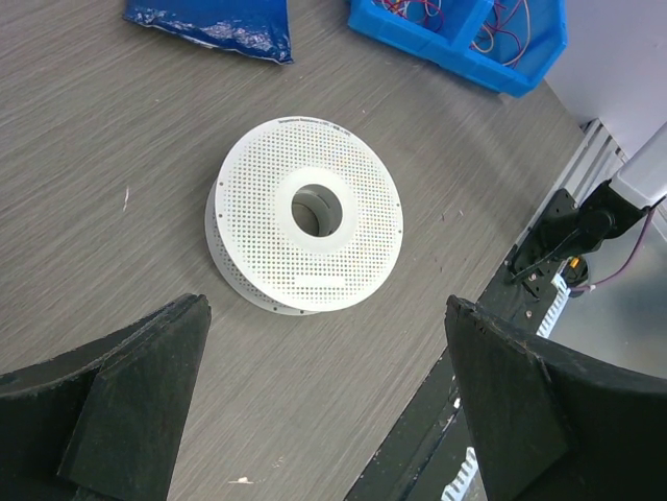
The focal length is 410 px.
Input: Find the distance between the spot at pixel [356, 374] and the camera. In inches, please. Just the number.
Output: 18.1
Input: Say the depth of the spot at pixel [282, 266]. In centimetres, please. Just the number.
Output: 37.8
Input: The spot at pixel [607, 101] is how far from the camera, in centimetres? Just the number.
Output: 74.6
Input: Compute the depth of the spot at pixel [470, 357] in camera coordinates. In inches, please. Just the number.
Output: 4.8
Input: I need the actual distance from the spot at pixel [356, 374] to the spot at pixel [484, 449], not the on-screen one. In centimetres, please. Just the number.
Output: 35.8
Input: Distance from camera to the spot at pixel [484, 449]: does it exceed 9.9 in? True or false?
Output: false
